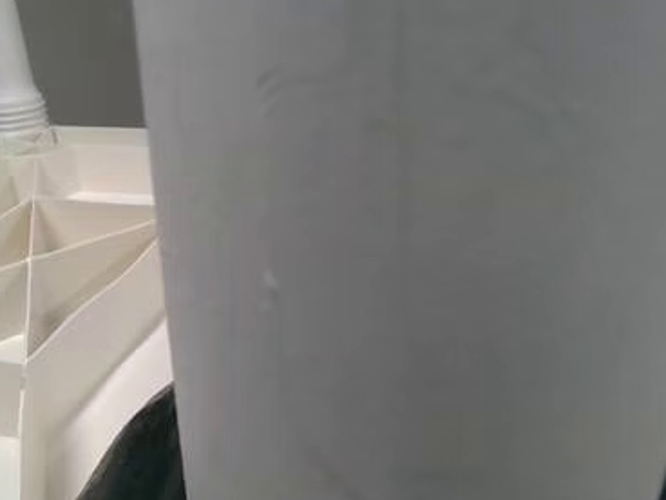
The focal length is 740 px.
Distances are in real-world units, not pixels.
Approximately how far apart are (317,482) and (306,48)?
0.030m

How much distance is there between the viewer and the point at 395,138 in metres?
0.048

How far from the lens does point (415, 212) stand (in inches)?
1.96

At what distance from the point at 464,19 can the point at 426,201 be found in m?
0.011

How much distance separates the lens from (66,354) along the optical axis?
0.887ft

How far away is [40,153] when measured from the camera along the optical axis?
0.498m

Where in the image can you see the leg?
(455, 287)

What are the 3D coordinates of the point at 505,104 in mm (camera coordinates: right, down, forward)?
(11, -9, 47)

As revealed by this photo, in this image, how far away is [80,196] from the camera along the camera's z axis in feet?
1.588

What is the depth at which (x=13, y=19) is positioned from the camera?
20.15 inches

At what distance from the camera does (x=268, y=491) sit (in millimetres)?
52

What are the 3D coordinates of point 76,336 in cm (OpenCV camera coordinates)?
(-10.0, 3.4, 28.0)

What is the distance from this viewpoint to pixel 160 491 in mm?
61
